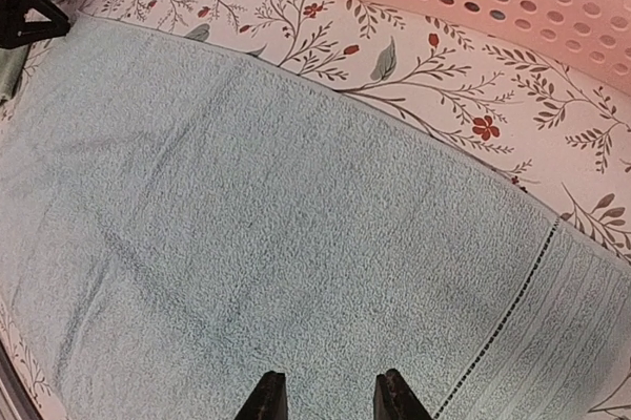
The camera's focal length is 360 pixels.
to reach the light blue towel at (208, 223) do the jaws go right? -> no
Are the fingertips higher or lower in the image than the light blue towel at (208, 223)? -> lower
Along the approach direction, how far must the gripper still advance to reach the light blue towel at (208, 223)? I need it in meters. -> 0.117 m
